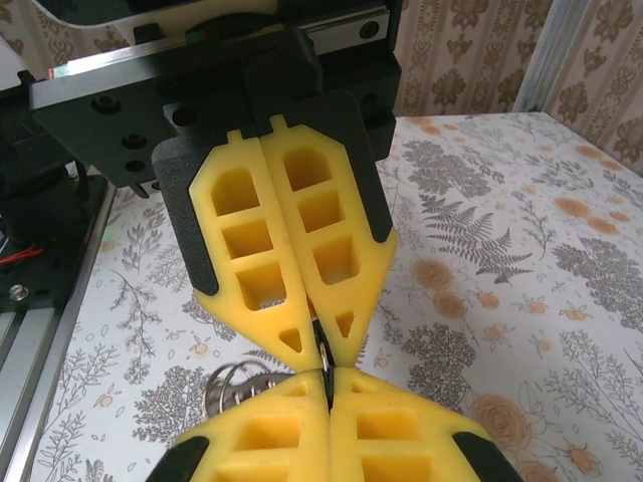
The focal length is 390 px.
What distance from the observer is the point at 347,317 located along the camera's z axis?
0.10 m

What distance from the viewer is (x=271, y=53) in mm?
101

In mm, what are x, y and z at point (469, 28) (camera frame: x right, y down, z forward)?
(252, -368, 674)

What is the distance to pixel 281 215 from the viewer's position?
9.6cm

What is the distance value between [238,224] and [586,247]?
1.496 feet

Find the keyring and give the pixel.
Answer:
(234, 383)

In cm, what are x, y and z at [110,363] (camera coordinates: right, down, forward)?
(-16.3, 9.3, 29.6)

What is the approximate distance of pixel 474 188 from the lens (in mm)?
507

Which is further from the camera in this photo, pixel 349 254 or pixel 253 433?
pixel 349 254

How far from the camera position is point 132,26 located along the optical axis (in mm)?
90

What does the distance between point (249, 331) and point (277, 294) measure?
1.6 centimetres

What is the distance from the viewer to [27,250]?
1.180 feet

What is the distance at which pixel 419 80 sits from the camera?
71.6 cm

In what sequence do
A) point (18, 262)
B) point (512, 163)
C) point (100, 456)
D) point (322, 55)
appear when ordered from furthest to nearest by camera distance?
point (512, 163), point (18, 262), point (100, 456), point (322, 55)

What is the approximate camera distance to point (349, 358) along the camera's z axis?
0.10m

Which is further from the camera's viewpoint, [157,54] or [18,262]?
[18,262]

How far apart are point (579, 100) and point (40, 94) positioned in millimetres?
818

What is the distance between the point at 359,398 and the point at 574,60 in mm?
834
